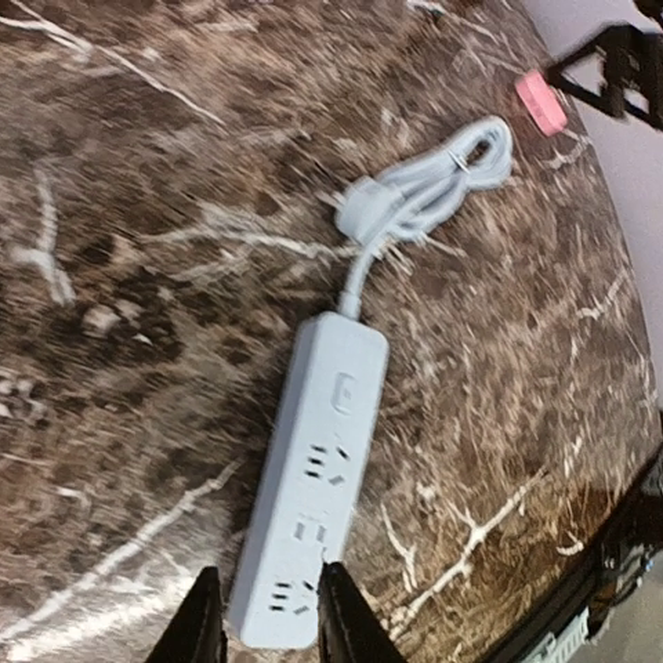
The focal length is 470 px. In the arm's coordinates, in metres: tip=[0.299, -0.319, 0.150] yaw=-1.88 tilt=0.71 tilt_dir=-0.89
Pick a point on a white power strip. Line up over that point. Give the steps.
White power strip: pixel (315, 468)
Where the gripper would land: (148, 489)
Offset right in the image: about 0.075 m
Offset up in the image: about 0.009 m
Image right, in the arm's axes = (cos(yaw), sin(yaw)) = (cos(-1.88), sin(-1.88)) = (-0.304, -0.953)
Image up, in the arm's axes = (-sin(yaw), cos(yaw)) = (0.953, -0.304)
Move = offset right * image right + offset up * image up = 0.075 * (-0.304, -0.953) + 0.009 * (0.953, -0.304) = (-0.014, -0.074) m
Goal = tip + move = (0.299, -0.319) + (-0.014, -0.074) = (0.285, -0.393) m
Distance to move = sqrt((-0.014)^2 + (-0.074)^2) = 0.075 m
Lined up before moving (within 0.02 m)? 0.075 >= 0.02, so no
